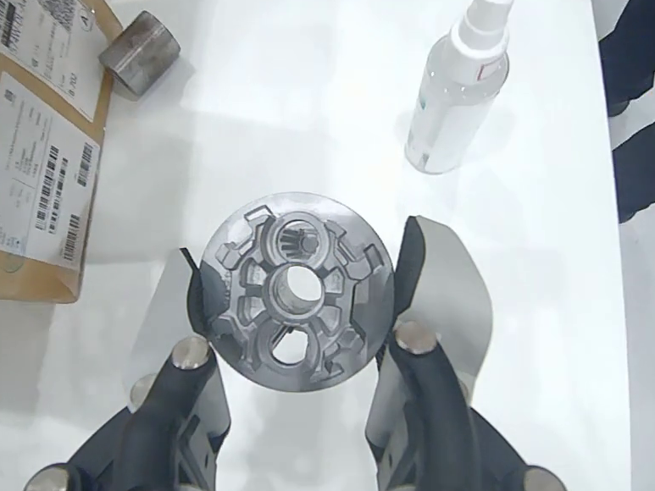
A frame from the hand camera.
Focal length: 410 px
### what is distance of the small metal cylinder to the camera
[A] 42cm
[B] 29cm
B

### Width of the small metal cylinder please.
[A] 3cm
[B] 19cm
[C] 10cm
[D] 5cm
D

